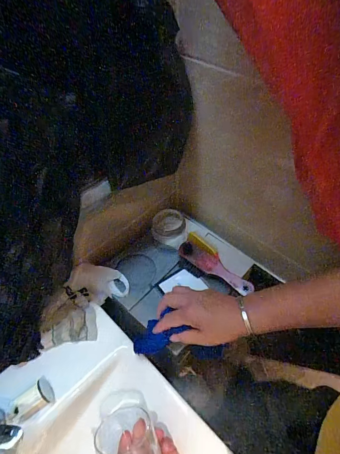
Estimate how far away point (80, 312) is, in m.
0.50
